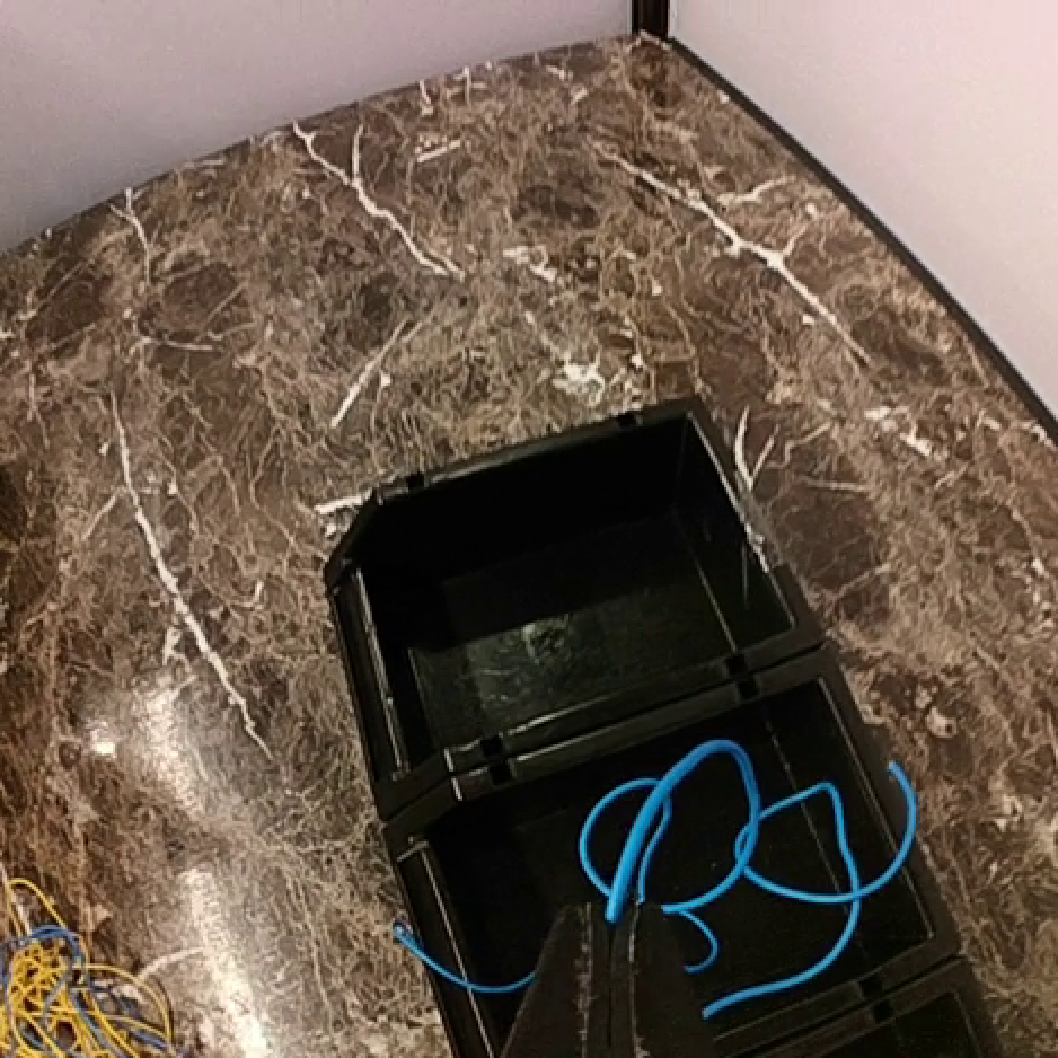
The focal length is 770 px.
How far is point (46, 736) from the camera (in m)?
0.324
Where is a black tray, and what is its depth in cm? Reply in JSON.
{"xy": [549, 587], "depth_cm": 36.4}
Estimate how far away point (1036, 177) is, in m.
0.372
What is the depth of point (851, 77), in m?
0.478
